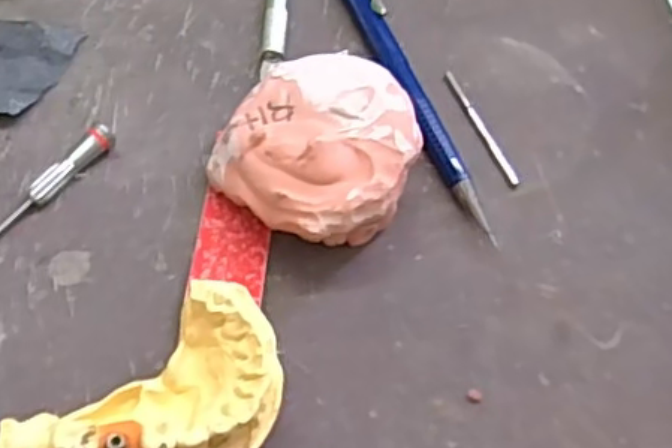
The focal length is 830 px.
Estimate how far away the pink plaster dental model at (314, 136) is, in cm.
23.9
